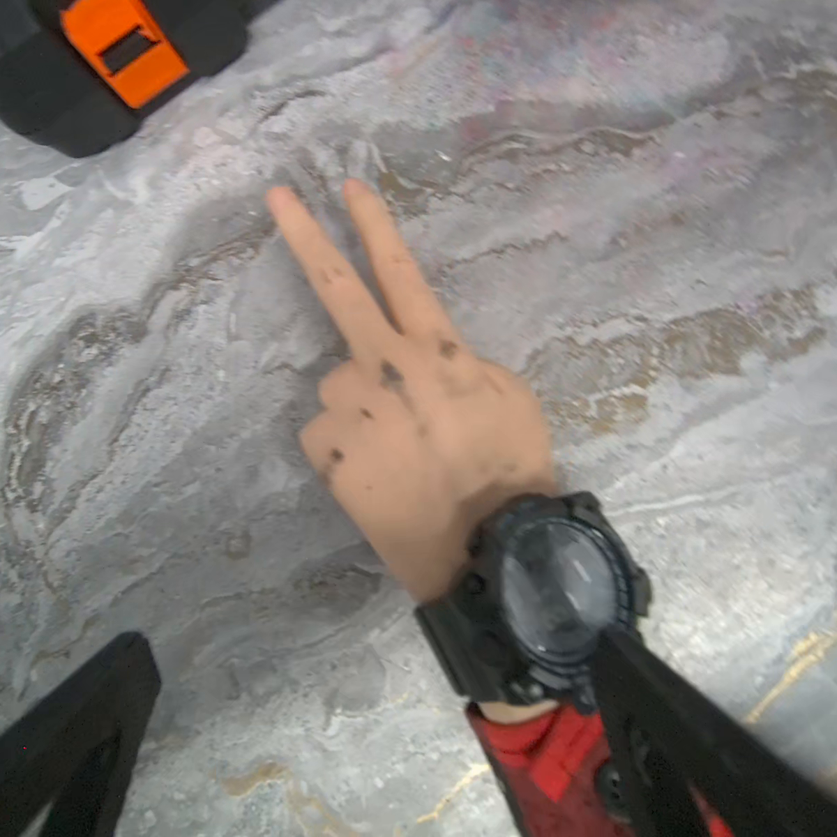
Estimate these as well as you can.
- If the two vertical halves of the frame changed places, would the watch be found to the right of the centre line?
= no
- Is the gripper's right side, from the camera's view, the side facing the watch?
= yes
